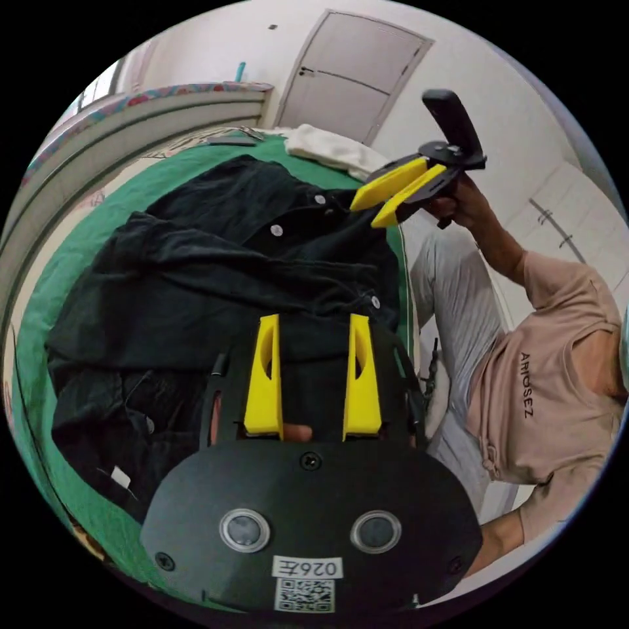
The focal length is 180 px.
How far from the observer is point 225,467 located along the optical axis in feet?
0.137

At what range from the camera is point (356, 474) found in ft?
0.140

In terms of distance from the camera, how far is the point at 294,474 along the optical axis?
1.68 inches

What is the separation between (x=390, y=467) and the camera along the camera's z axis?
0.043 m

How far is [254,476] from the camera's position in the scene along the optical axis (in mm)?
41

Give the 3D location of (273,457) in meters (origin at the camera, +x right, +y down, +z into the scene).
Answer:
(-0.014, 0.042, 0.046)

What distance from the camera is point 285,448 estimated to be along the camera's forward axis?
4.9 centimetres

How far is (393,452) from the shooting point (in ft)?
0.155

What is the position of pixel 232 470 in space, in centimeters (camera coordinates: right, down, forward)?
(-2.6, 4.5, 4.2)

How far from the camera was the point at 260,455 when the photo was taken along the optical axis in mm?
46

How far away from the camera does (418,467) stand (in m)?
0.042
